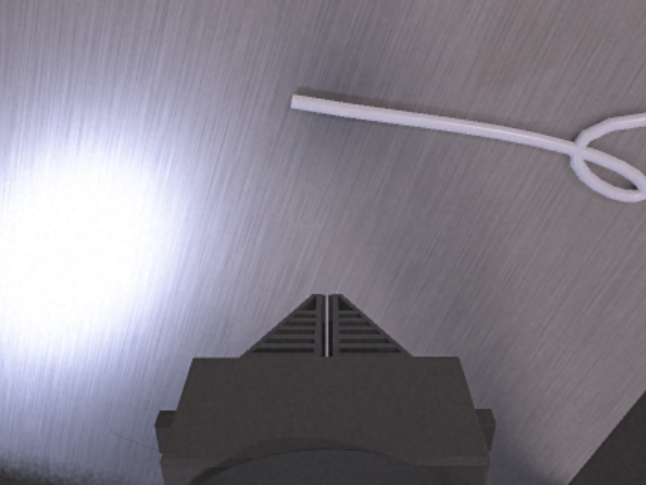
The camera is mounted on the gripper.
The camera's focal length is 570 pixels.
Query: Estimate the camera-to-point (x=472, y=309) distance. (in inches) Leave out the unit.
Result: 12.0
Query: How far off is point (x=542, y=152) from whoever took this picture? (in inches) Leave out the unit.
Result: 10.2
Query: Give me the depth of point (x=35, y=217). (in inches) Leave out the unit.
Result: 11.1
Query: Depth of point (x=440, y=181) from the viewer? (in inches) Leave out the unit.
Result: 10.6
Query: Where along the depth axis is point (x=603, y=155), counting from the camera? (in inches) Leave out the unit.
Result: 10.0
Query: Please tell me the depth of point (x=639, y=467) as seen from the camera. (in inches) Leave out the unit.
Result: 51.7
